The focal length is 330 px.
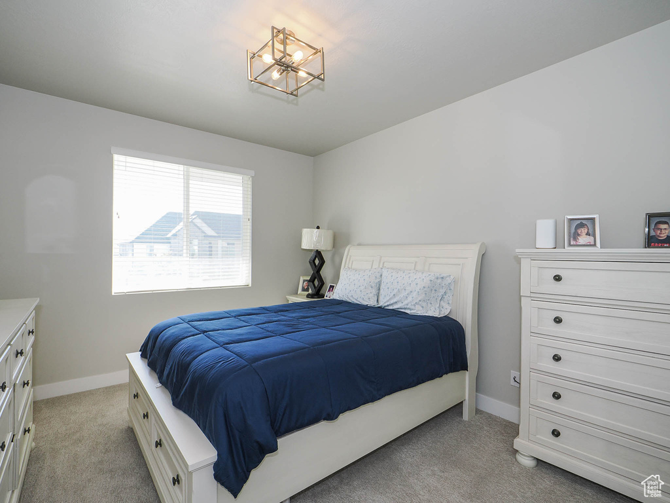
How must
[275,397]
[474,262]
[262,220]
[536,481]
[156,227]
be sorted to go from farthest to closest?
[262,220] → [156,227] → [474,262] → [536,481] → [275,397]

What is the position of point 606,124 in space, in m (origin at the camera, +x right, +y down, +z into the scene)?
(1.73, -0.81, 2.08)

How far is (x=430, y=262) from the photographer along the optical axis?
115 inches

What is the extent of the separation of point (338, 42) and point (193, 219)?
2.45m

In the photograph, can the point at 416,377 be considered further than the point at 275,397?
Yes

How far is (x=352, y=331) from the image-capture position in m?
2.03

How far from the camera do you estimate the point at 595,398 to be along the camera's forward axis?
1715mm

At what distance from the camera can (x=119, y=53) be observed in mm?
2215

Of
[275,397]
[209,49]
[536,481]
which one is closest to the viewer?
[275,397]

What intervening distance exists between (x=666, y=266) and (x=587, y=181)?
84 centimetres

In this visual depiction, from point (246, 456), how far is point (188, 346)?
27.9 inches

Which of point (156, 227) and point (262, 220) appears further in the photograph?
point (262, 220)

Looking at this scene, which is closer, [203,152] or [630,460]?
[630,460]

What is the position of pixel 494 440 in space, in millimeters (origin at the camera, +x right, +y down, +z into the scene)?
(1083, 1283, 2217)

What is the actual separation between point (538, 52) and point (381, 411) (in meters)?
2.52

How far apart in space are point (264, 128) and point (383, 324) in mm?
2503

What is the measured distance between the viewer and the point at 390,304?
2.79m

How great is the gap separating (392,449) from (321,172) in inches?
135

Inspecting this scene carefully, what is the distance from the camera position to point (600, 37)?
2.01m

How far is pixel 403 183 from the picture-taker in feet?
11.1

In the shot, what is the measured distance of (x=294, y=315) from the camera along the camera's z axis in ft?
8.29

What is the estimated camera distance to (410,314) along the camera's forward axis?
2586 mm

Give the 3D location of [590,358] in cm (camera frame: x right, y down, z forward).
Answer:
(136, 57, 174)
